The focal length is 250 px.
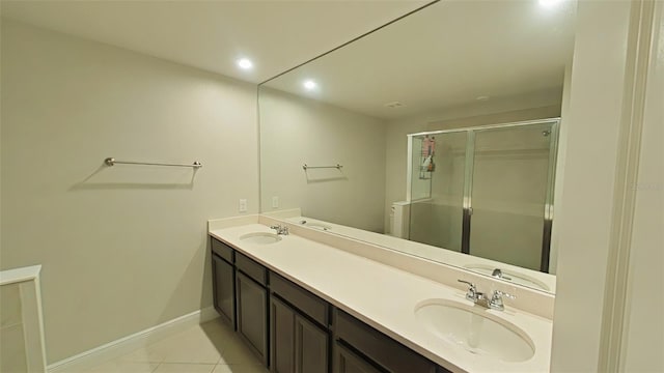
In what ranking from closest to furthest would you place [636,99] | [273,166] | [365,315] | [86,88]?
[636,99] → [365,315] → [86,88] → [273,166]

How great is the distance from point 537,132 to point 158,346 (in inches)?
119

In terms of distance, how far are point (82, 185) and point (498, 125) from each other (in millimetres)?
2723

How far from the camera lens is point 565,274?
452 mm

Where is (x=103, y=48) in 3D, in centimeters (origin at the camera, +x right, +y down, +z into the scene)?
(-164, -100, 179)

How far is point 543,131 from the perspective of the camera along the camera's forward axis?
47.5 inches

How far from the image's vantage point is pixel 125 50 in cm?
188

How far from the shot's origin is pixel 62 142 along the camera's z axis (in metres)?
1.68

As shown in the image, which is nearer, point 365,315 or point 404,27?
point 365,315

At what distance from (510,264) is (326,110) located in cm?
194

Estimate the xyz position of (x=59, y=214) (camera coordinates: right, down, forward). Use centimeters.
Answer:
(-184, 19, 169)

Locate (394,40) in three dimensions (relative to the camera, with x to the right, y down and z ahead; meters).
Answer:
(0.42, -0.97, 1.67)

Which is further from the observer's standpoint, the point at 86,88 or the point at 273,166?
the point at 273,166

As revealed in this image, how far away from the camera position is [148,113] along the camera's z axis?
1992mm

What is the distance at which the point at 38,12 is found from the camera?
1443mm

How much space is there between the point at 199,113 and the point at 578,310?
2.58 m

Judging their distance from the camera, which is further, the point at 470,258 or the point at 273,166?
the point at 273,166

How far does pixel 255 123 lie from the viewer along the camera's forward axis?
8.67ft

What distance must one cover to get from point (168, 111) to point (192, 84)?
33cm

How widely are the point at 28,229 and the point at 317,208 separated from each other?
6.65 feet

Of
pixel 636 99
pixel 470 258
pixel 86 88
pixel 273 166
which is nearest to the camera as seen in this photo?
pixel 636 99

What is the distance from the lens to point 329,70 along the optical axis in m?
2.16

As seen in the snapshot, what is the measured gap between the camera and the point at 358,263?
1.65 meters
